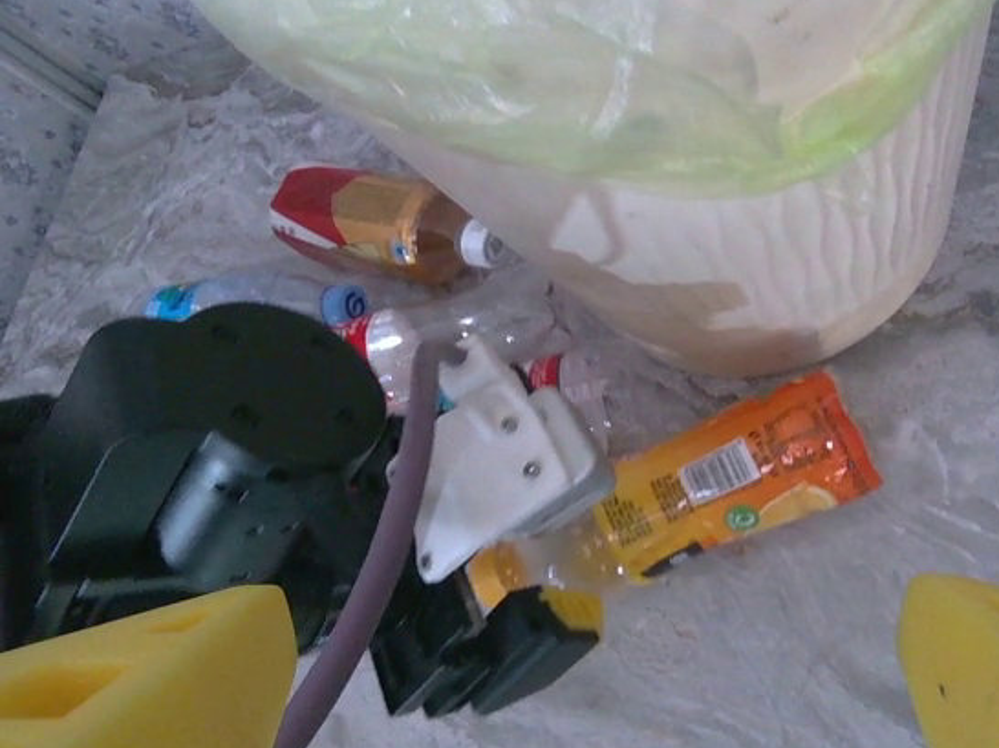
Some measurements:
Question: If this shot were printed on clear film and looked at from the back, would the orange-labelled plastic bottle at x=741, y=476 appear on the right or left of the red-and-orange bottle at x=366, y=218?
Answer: left

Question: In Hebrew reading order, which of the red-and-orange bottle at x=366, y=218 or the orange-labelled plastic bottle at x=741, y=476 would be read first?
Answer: the orange-labelled plastic bottle

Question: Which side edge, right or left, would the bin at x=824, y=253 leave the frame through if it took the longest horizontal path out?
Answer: left

